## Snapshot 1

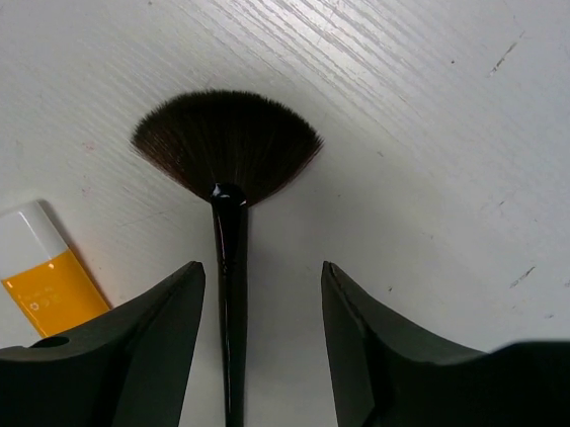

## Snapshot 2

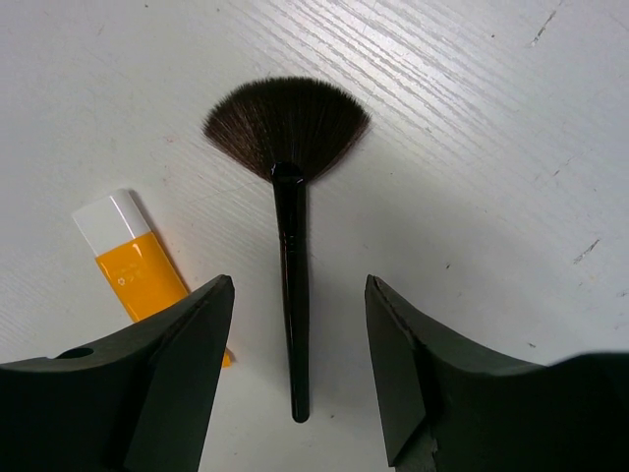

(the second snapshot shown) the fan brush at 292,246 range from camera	19.6 centimetres.
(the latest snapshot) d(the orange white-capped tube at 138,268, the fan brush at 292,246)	8.5 centimetres.
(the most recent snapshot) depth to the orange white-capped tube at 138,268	20.5 centimetres.
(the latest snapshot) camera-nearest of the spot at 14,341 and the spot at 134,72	The spot at 134,72.
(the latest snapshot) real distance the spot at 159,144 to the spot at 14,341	17.7 centimetres.
